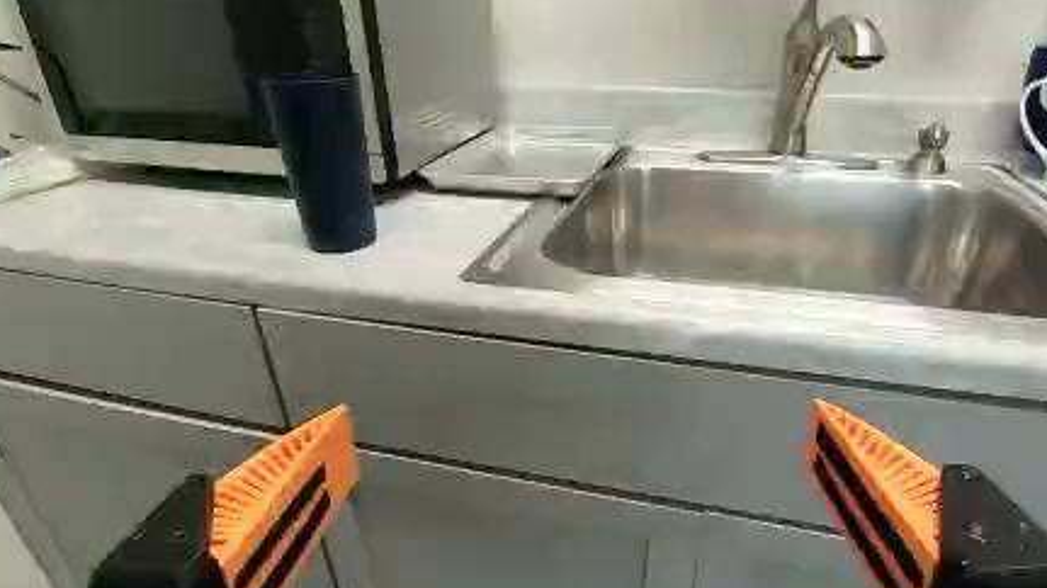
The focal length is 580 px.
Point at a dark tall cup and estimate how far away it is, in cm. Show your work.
Position in the image: (314, 110)
Opposite edges: (308, 77), (333, 250)
Span in pixels = √((333 − 308)² + (250 − 77)²) = 175 px
True span ≈ 16.6 cm
Distance from the camera = focal length × true span / span in pixels = 580 × 16.6 / 175 = 55.0 cm
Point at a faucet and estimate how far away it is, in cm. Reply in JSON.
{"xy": [849, 37], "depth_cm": 63.4}
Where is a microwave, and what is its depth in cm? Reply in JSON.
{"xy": [156, 13], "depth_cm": 67.0}
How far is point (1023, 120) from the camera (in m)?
0.783
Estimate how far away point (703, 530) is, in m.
0.552
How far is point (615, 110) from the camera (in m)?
0.996
